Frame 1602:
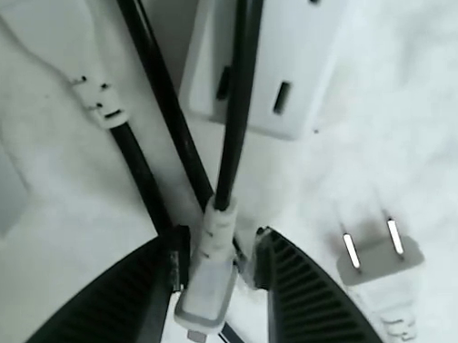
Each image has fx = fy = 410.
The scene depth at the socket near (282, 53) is 86 millimetres.
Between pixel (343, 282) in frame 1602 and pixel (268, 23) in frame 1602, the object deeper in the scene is pixel (343, 282) in frame 1602.
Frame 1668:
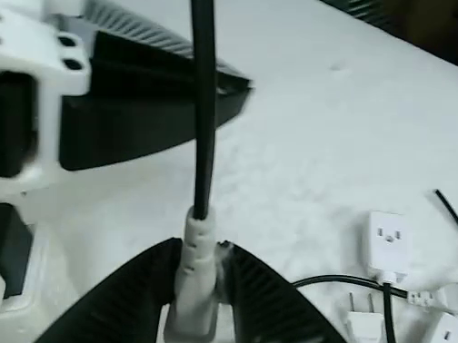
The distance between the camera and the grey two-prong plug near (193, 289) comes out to 110 millimetres.
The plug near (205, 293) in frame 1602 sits 117 millimetres from the camera.
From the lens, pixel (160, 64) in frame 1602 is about 101 millimetres away.
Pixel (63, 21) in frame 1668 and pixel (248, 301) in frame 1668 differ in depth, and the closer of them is pixel (248, 301) in frame 1668.
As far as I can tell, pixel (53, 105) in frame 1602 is 108 millimetres from the camera.
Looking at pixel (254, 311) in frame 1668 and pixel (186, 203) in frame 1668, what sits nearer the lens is pixel (254, 311) in frame 1668.
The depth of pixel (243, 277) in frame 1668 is 109 millimetres.
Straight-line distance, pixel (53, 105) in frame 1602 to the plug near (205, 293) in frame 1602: 67 millimetres.
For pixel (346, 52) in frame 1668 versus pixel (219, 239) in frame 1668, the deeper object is pixel (346, 52) in frame 1668.
